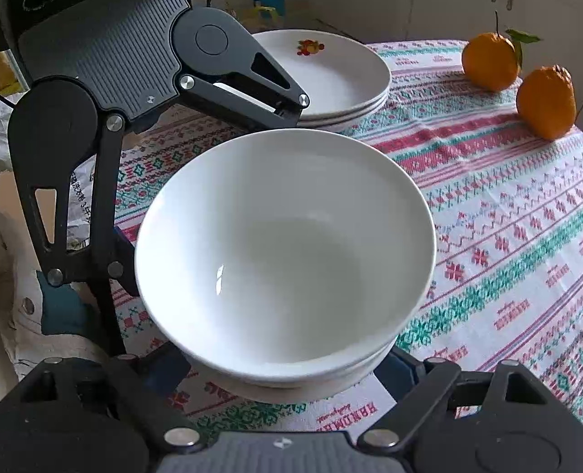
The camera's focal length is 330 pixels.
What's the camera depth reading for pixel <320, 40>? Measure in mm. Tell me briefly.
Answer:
Depth: 336 millimeters.
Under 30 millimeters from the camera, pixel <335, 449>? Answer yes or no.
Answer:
no
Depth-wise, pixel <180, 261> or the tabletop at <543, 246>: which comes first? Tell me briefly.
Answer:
Pixel <180, 261> is closer to the camera.
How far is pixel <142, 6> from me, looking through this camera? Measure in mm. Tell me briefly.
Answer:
121 millimeters.
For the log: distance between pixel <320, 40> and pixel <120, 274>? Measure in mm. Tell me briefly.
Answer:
I get 332 millimeters.
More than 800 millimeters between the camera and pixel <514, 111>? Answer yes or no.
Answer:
no
